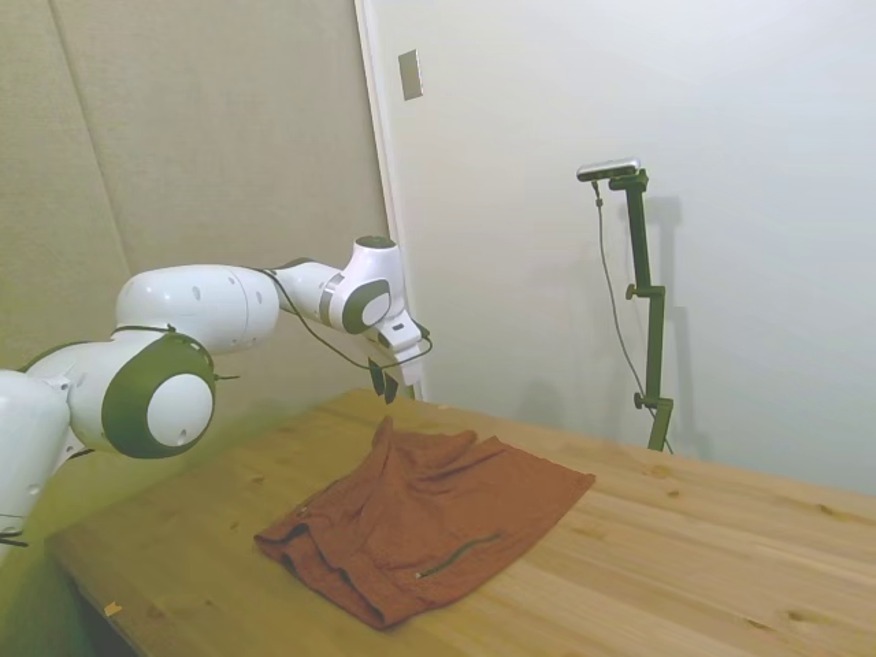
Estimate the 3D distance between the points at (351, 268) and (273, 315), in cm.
21.9
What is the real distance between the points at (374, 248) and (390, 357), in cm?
21.1
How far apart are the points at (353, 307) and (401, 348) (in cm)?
13.9
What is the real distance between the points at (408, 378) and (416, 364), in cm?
2.8
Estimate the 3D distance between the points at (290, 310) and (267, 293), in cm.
23.0
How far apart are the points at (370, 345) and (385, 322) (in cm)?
9.9
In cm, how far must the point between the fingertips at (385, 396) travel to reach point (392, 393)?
2.7
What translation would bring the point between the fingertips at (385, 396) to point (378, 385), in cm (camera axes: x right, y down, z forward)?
-1.2, -2.4, -1.5
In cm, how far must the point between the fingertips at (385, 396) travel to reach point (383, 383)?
5.1
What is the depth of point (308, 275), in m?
0.865
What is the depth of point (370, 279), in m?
0.858
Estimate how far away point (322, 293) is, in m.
0.843
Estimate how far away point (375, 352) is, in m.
1.011
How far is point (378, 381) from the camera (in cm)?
107.1
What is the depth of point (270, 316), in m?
0.658
